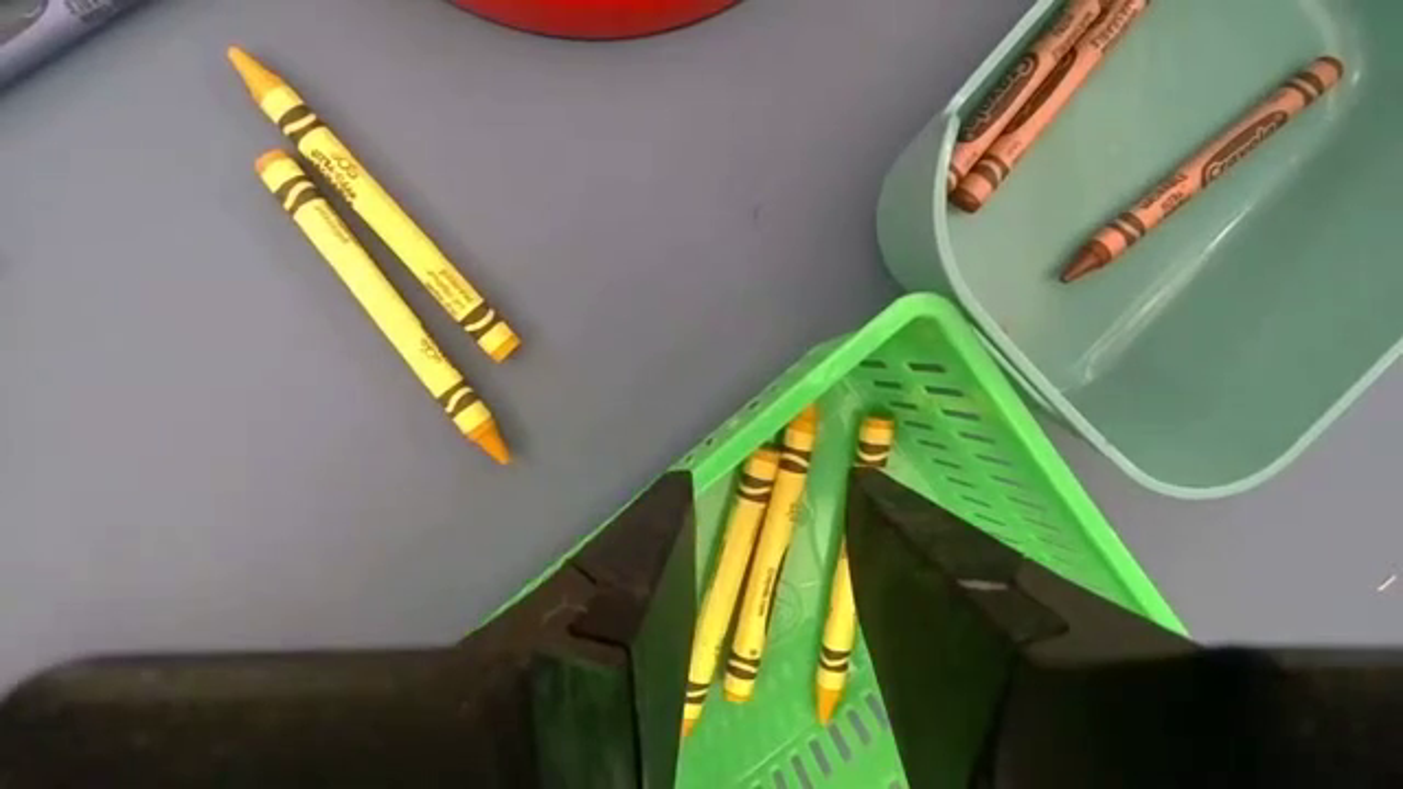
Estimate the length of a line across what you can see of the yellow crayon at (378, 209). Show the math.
Actual size ~ 9.2 cm
Edge pixels: (231, 49), (509, 352)
Size in the image = sqrt((509 - 231)**2 + (352 - 49)**2) = 411 px
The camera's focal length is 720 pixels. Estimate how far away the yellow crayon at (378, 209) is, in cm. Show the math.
Distance from the camera = focal length * actual size / size in the image = 720 * 9.2 / 411 = 16.1 cm
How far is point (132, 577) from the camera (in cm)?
18.1
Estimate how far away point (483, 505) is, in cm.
19.0
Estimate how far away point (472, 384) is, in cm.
18.4
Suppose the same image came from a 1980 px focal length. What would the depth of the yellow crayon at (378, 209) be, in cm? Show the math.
Distance from the camera = focal length * actual size / size in the image = 1980 * 9.2 / 411 = 44.3 cm
